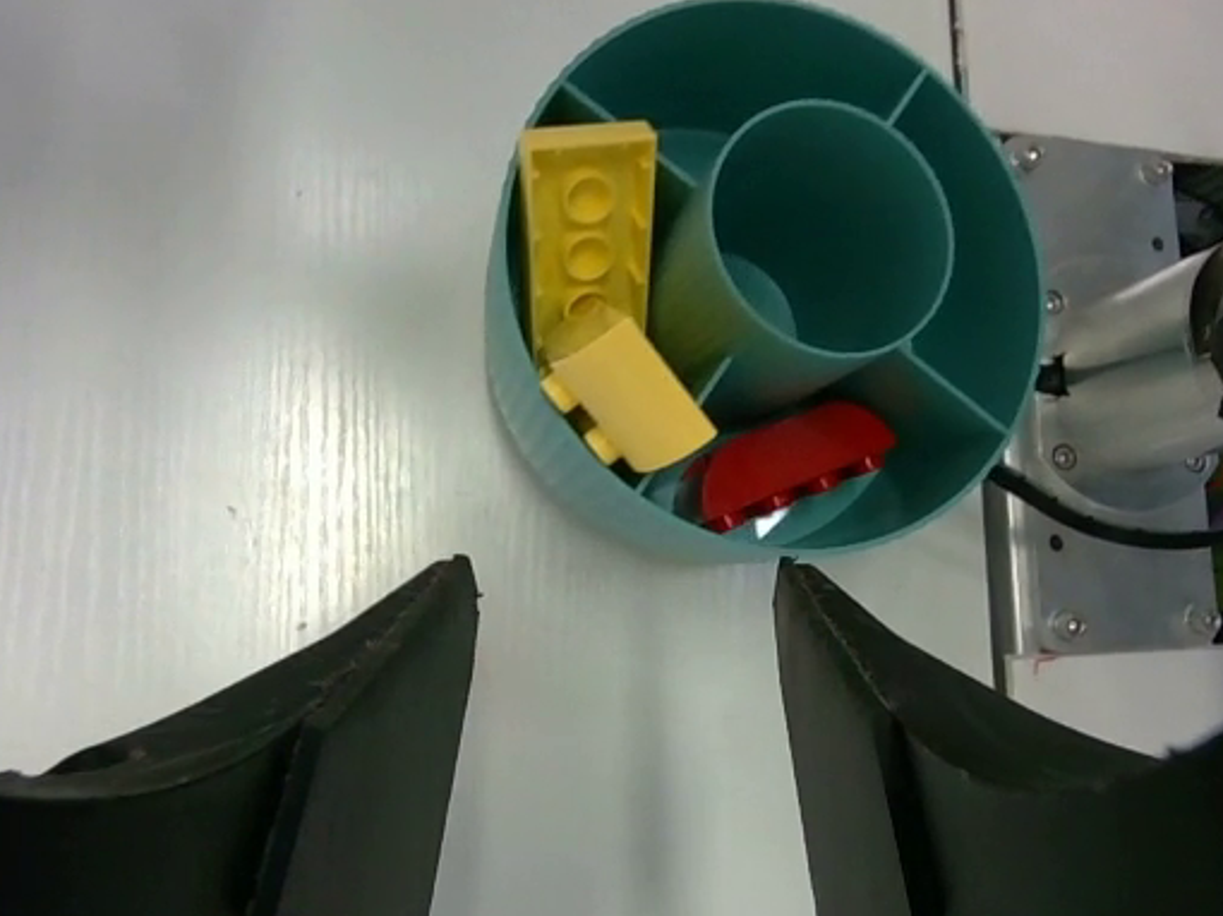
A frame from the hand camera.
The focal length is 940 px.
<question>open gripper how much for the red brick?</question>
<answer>24 mm</answer>
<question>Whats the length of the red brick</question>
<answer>62 mm</answer>
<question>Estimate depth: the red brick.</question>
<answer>267 mm</answer>
